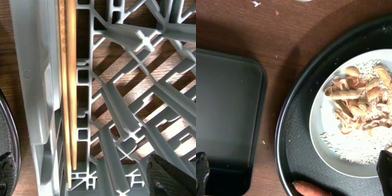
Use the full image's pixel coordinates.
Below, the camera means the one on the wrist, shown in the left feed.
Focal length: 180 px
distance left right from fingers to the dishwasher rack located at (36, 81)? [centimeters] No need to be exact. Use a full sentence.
The lateral move that lines the hand up with the dishwasher rack located at (36, 81) is 2 cm left.
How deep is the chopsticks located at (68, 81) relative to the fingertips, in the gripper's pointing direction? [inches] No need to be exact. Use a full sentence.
The chopsticks located at (68, 81) lies ahead of the gripper tips, along the gripper axis, by 3 in.
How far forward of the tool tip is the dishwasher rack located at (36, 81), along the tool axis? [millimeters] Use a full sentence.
The forward offset of the dishwasher rack located at (36, 81) from the gripper's fingertips along the gripper's axis is 6 mm.
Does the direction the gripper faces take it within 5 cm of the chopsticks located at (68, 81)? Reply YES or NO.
YES
